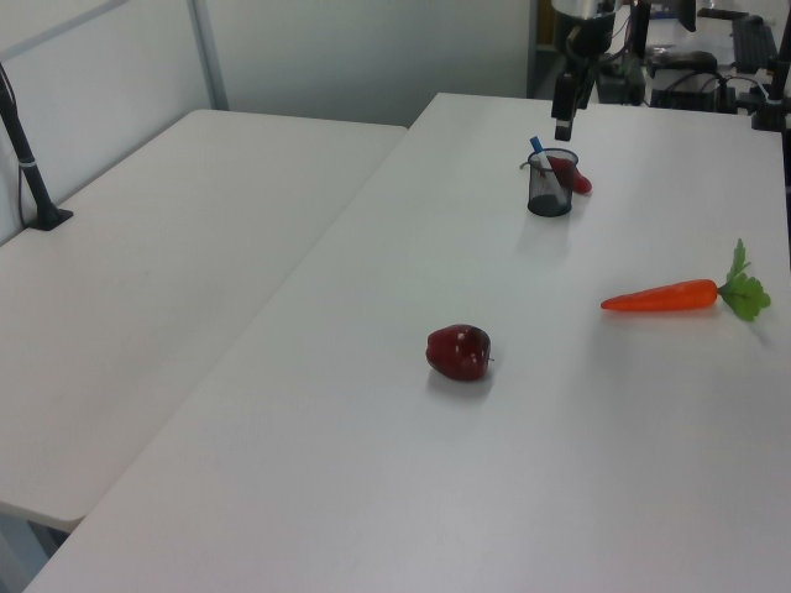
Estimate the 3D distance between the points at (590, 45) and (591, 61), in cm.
5.9
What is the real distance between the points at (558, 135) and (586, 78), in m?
0.081
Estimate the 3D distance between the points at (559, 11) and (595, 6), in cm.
6.4
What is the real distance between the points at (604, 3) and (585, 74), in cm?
10.2
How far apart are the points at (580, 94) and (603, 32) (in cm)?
8.2
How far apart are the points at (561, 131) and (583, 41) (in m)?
0.122
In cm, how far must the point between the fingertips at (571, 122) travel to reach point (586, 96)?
4.8
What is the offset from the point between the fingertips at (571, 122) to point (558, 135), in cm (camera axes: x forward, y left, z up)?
-4.3, 2.8, -2.7
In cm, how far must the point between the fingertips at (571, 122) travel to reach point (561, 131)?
5.9
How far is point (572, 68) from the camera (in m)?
0.975
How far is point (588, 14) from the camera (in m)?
0.916
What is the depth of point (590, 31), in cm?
93.7
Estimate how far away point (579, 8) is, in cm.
91.4
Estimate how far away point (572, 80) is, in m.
0.952
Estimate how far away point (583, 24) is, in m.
0.933
